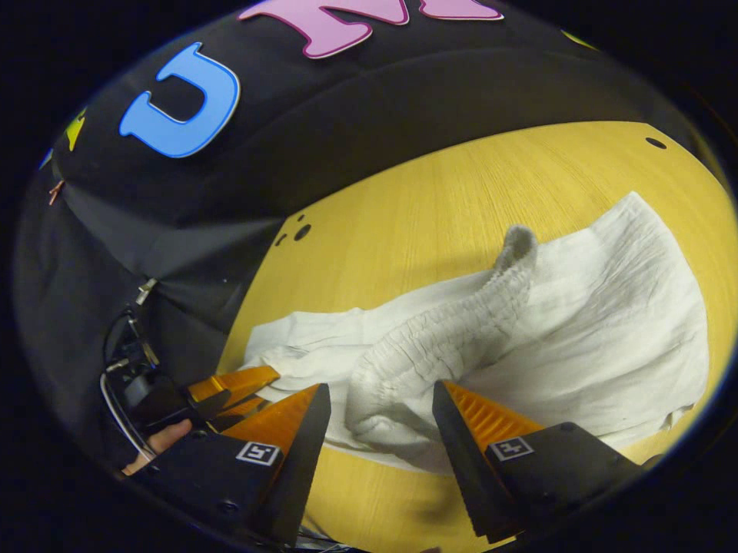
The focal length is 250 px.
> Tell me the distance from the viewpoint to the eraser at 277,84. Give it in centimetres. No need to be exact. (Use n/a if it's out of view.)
n/a
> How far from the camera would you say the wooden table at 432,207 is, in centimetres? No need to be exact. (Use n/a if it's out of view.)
41 centimeters
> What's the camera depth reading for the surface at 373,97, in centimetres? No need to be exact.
37 centimeters
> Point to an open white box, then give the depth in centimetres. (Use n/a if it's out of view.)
n/a
